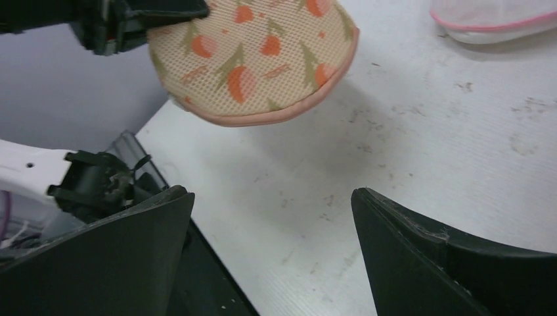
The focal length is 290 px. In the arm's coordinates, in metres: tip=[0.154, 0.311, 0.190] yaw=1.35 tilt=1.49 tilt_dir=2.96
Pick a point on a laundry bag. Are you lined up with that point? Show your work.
Laundry bag: at (478, 21)
Spot straight below the gripper: (361, 269)
Error right in the picture ≈ 0.186 m
Error up in the picture ≈ 0.235 m
Picture right, in the arm's axes = (cos(yaw), sin(yaw)) = (cos(1.35), sin(1.35)) = (0.219, 0.976)
Picture up, in the arm's axes = (-sin(yaw), cos(yaw)) = (-0.976, 0.219)
Move = error right × picture right + error up × picture up = 0.186 × (0.219, 0.976) + 0.235 × (-0.976, 0.219) = (-0.189, 0.233) m
Goal = tip + move = (0.154, 0.311) + (-0.189, 0.233) = (-0.035, 0.544) m
Distance to move = √((-0.189)² + 0.233²) = 0.300 m
Lined up (within 0.02 m)? 0.300 ≥ 0.02, so no
